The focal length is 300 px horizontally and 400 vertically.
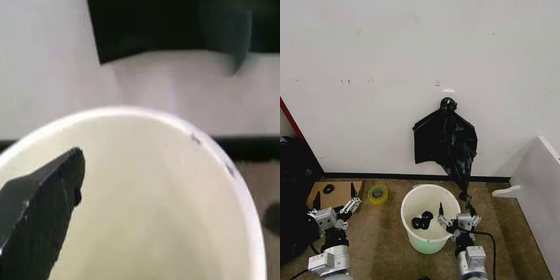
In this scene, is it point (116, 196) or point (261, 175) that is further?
point (261, 175)

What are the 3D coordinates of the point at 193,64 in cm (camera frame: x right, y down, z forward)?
(9.7, -10.3, 52.9)

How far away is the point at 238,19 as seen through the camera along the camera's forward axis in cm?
43.9

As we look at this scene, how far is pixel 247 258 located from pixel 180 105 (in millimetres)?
370

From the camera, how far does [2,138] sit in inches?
27.08

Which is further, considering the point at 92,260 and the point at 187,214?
the point at 92,260

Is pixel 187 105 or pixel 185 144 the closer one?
pixel 185 144

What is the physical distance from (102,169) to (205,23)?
24.0 cm

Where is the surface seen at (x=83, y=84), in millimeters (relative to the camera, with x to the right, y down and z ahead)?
(-106, -79, 587)

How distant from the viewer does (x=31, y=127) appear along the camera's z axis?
0.657 m

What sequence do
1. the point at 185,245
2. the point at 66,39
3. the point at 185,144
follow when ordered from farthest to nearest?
the point at 66,39
the point at 185,245
the point at 185,144

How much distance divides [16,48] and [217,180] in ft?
1.459

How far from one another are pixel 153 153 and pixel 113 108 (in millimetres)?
57

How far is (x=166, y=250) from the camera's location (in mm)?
401

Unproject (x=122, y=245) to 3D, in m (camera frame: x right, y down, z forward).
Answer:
(-0.024, 0.112, 0.420)

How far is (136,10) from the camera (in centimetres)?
46.7

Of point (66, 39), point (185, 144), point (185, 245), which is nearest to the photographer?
point (185, 144)

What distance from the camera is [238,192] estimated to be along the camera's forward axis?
9.65 inches

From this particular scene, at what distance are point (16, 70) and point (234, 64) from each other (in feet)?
1.333

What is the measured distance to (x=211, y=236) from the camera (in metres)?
0.313

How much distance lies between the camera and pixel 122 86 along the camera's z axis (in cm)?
57.5

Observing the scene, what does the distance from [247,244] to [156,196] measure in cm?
14.9

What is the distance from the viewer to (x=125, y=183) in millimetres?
368
